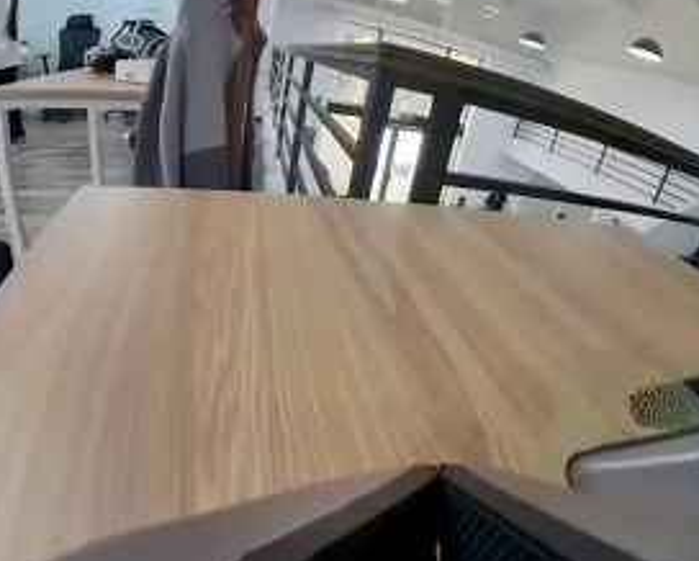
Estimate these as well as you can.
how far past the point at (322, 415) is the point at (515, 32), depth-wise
approximately 211 inches

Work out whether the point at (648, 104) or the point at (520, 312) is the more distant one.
the point at (648, 104)

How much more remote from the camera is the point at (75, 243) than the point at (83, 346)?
approximately 5 inches

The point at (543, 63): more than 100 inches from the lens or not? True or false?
true

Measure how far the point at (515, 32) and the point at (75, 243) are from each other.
approximately 292 inches

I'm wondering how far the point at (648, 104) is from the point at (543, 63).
approximately 84 inches

